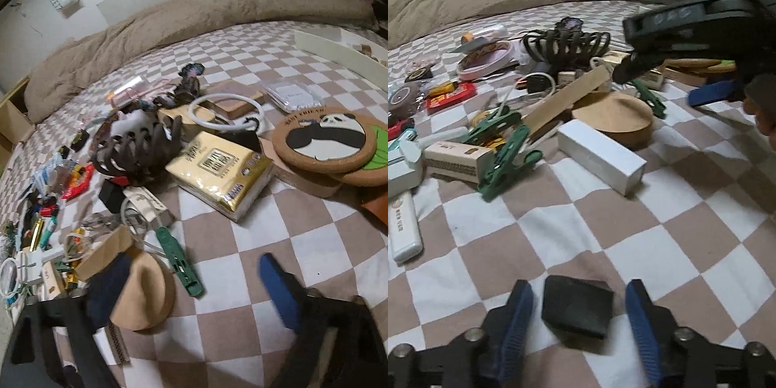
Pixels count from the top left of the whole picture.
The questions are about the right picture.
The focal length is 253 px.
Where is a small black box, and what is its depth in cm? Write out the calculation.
Pixel: (578, 311)
Endpoints: (541, 303), (613, 313)
Size in pixels = sqrt((613 - 541)^2 + (313 - 303)^2) = 73 px
Actual size: about 3.1 cm
Depth = focal length * actual size / size in pixels = 253 * 3.1 / 73 = 10.7 cm
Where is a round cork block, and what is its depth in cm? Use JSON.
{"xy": [614, 119], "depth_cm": 18.1}
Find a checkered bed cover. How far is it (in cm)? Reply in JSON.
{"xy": [682, 228], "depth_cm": 14.3}
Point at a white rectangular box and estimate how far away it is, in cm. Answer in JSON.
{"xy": [600, 156], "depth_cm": 15.5}
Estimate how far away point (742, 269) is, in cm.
12.4
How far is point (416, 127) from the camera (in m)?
0.22
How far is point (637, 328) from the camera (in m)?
0.10
